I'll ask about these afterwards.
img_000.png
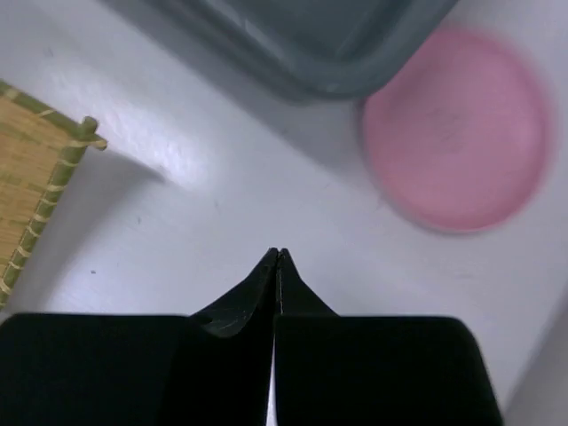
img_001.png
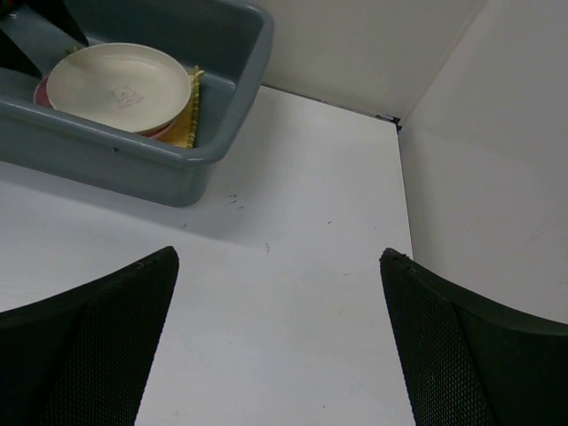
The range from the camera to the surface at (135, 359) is 11.0 cm.
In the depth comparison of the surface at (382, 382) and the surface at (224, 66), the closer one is the surface at (382, 382).
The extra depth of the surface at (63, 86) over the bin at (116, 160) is 11.5 cm.
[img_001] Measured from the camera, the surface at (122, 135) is 35.7 cm away.
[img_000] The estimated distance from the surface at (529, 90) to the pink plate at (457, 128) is 9.4 cm.
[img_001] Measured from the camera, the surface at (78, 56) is 53.6 cm away.
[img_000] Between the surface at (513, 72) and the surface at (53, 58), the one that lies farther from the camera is the surface at (513, 72).
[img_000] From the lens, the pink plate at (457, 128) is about 35.7 cm away.
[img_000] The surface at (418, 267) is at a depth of 35.3 cm.
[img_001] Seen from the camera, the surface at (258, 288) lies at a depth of 45.5 cm.
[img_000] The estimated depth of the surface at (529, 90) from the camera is 36.7 cm.
